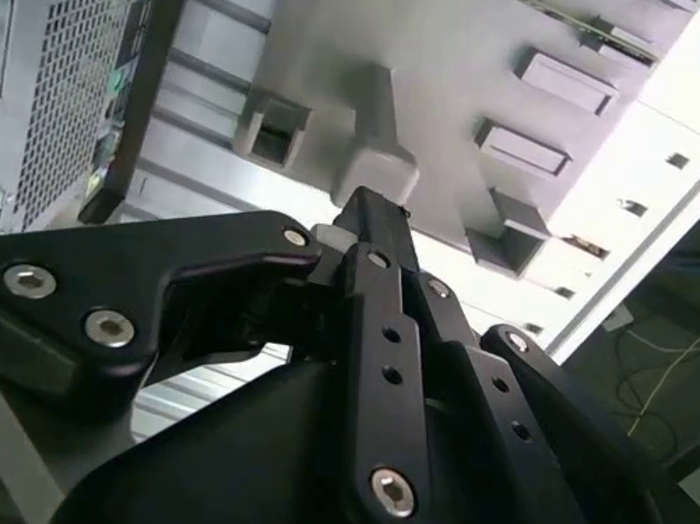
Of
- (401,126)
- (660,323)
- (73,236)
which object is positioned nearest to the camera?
(73,236)

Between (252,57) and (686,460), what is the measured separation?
1.900 metres

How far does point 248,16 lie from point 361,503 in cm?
31.2

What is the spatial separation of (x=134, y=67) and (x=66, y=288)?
281 mm

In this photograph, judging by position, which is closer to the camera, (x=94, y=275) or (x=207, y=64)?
(x=94, y=275)

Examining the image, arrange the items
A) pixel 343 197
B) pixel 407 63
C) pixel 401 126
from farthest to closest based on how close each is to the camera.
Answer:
pixel 401 126 → pixel 407 63 → pixel 343 197

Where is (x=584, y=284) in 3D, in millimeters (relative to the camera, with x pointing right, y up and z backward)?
(176, -17, -419)

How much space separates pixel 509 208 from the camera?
0.351 metres

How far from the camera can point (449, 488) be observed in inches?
3.17

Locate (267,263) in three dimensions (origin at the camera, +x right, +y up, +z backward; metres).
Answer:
(-0.016, 0.000, -0.106)

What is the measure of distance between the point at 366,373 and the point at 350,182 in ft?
0.465

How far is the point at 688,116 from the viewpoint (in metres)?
0.347

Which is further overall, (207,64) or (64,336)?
(207,64)

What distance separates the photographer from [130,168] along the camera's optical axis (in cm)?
35.1

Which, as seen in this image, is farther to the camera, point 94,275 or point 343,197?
point 343,197

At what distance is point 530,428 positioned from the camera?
0.291ft

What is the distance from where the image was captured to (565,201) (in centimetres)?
38.0

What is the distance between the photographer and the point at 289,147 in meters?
0.318

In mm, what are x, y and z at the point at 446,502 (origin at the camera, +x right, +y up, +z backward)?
(13, -33, -78)

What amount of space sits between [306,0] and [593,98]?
0.175 meters

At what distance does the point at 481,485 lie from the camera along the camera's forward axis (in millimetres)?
80

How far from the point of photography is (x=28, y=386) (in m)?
0.070

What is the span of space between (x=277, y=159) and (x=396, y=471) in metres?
0.272
